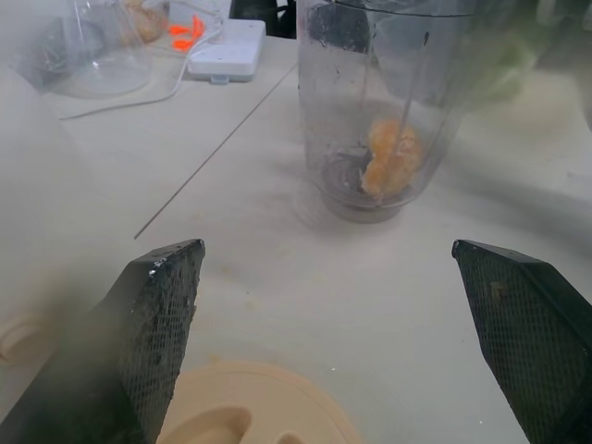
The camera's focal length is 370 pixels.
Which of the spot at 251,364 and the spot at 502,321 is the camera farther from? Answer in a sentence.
It's the spot at 251,364.
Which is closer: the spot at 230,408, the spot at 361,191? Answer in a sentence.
The spot at 230,408 is closer.
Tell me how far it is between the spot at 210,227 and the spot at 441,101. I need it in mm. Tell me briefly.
Somewhere around 186 mm.
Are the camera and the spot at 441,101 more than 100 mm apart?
yes
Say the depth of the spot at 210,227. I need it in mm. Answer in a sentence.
It's about 288 mm away.
